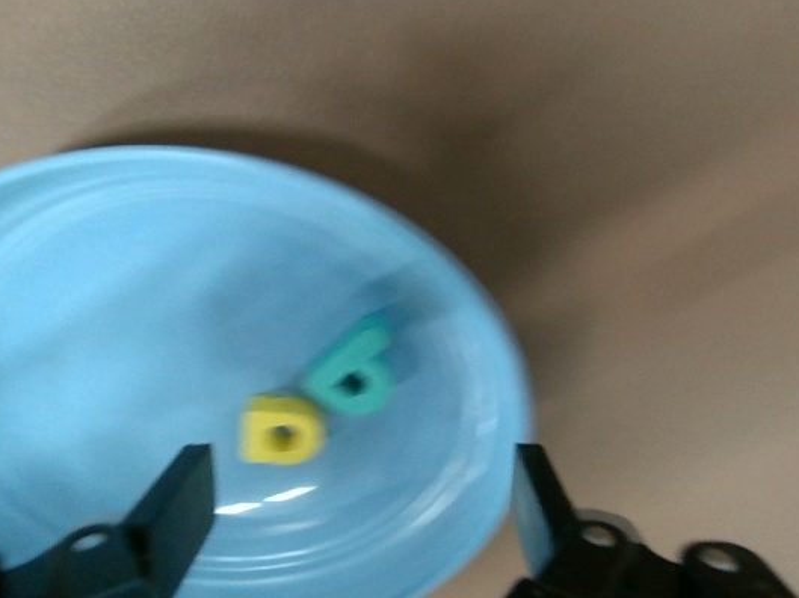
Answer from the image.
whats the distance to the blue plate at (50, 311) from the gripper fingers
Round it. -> 10 cm
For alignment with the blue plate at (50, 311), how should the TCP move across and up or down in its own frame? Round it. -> left by 10 cm, then up by 4 cm
